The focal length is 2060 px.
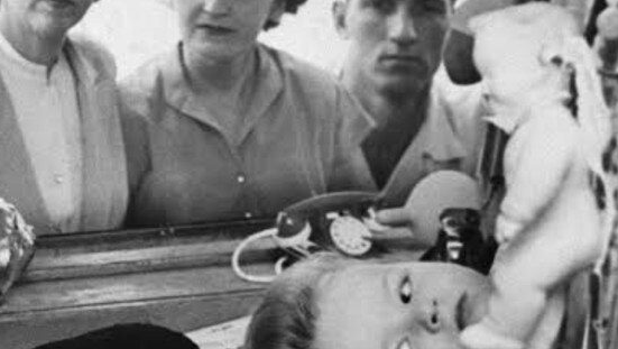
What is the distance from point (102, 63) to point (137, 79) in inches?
2.8

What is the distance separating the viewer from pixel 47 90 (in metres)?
2.79

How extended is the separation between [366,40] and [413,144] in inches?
7.0

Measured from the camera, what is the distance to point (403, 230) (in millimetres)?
3054

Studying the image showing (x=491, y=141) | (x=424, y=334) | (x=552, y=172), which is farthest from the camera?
(x=491, y=141)

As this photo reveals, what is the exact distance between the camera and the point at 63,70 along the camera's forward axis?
280 cm

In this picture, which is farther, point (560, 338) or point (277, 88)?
point (277, 88)

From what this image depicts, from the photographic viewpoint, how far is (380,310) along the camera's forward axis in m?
2.26

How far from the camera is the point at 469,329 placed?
2.05 metres

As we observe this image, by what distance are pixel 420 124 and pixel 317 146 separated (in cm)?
18

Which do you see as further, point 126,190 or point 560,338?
point 126,190

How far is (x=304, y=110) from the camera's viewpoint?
3066 millimetres

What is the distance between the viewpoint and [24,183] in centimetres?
277

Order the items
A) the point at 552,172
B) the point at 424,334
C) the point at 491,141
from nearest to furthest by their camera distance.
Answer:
1. the point at 552,172
2. the point at 424,334
3. the point at 491,141

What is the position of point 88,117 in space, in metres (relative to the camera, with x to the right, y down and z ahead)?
(-0.30, -0.08, 2.84)

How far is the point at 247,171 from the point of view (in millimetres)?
3008

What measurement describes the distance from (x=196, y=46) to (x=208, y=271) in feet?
1.06

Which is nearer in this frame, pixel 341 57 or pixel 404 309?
pixel 404 309

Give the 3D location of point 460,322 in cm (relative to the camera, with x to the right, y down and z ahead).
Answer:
(16, 16, 224)

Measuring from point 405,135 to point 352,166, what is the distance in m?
0.10

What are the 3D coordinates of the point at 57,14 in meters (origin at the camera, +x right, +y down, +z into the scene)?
(-0.34, -0.22, 2.77)

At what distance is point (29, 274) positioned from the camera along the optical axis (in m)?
2.78

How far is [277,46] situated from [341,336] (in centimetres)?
87
